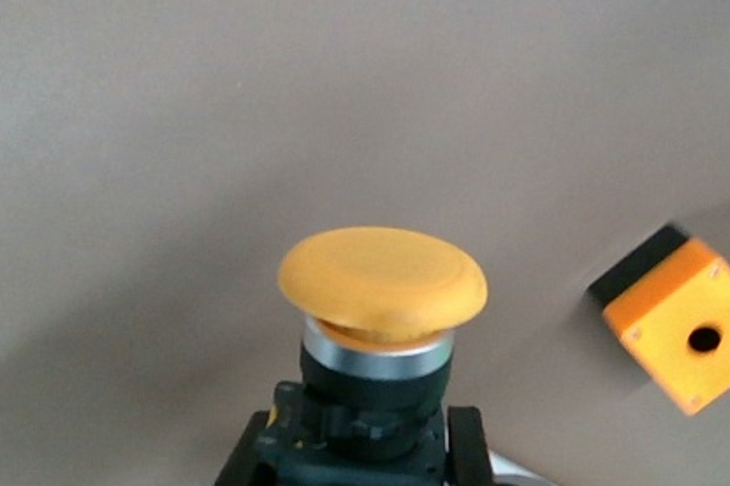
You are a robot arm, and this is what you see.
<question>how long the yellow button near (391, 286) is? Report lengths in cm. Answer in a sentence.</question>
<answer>The real-world length of the yellow button near (391, 286) comes to approximately 3.8 centimeters.</answer>
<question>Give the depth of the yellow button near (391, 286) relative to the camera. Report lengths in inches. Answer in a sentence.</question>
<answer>The yellow button near (391, 286) has a depth from the camera of 4.7 inches.</answer>
